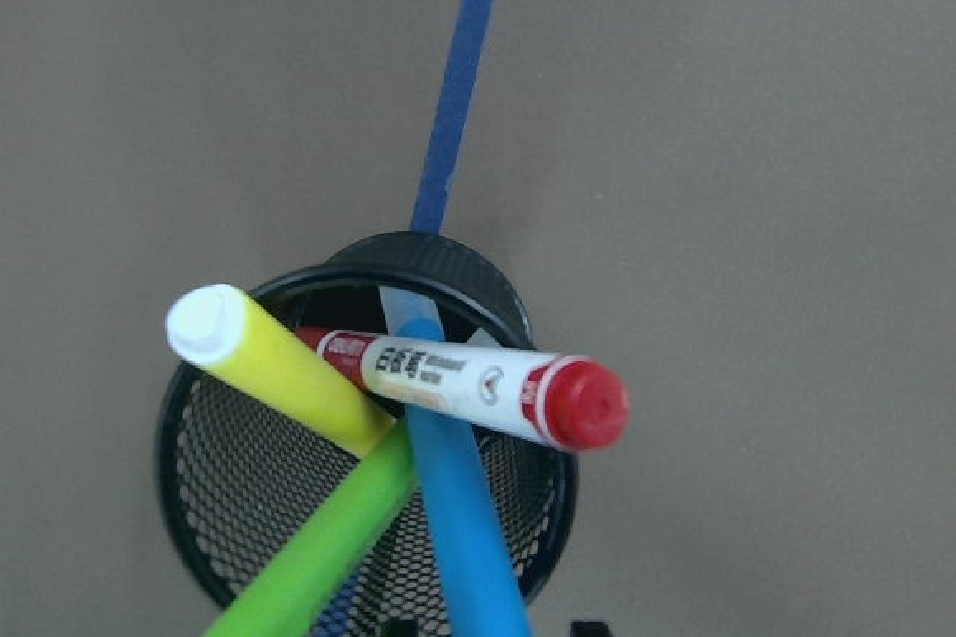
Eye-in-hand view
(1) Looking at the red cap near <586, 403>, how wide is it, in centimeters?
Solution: About 1.3 cm.
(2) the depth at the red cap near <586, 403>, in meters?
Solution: 0.121 m, roughly.
